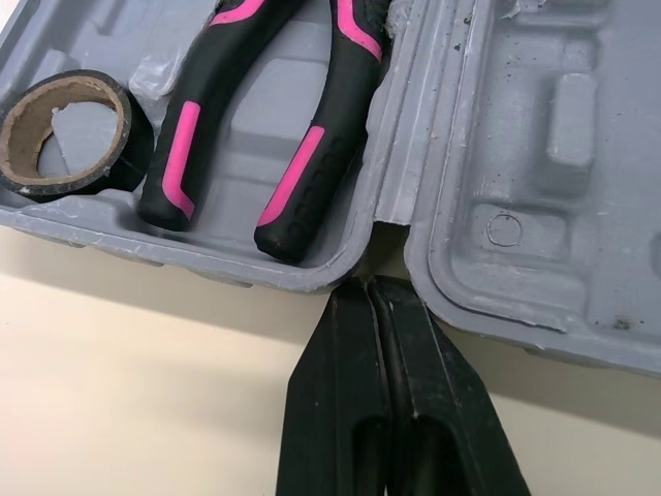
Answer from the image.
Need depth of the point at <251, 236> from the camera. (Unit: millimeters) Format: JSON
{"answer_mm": 106}
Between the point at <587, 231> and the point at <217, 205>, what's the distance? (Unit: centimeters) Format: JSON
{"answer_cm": 9.2}
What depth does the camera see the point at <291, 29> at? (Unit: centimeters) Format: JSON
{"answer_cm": 12.6}
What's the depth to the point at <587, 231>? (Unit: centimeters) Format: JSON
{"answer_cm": 9.3}
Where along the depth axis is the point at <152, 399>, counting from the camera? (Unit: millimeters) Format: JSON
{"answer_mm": 102}
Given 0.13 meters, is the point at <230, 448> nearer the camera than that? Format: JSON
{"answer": true}
